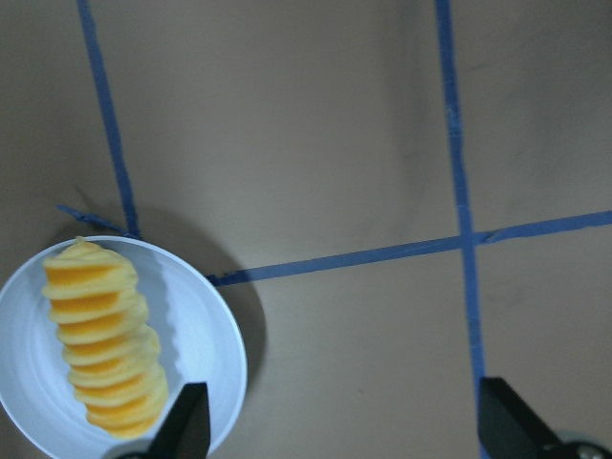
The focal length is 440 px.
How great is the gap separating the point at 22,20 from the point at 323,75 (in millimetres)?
218

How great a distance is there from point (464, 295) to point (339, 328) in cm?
9.8

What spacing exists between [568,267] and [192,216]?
0.929ft

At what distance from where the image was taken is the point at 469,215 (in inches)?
12.83

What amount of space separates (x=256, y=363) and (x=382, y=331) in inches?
4.06

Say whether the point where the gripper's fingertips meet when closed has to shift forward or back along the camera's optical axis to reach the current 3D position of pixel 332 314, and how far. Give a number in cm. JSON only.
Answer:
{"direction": "forward", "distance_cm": 18.5}

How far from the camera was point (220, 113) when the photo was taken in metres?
0.320

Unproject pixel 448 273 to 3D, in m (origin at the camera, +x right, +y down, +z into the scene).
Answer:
(0.105, 0.033, 0.335)

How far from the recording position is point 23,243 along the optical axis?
34.6 cm

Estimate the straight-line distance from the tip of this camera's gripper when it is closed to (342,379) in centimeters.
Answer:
20.5

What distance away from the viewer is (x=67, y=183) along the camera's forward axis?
0.335 metres

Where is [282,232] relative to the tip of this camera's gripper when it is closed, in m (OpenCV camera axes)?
(-0.031, -0.055, 0.175)

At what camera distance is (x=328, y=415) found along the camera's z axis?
0.362 m

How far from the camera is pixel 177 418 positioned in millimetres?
121

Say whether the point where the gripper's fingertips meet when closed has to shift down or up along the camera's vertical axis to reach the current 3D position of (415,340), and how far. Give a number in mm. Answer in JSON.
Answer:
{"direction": "down", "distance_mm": 29}

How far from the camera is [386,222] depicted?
0.329 meters

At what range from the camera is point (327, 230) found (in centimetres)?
33.3

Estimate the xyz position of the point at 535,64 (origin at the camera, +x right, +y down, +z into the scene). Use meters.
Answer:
(0.156, -0.113, 0.304)

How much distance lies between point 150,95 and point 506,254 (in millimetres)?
285

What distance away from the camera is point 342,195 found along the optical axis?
1.074 ft

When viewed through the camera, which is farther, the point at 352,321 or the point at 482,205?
the point at 352,321

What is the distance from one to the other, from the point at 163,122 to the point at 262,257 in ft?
0.401

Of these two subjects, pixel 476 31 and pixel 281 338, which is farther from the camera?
pixel 281 338

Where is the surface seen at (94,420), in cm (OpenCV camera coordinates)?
(-15.6, 13.9, 32.3)

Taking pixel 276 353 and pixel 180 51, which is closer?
pixel 180 51
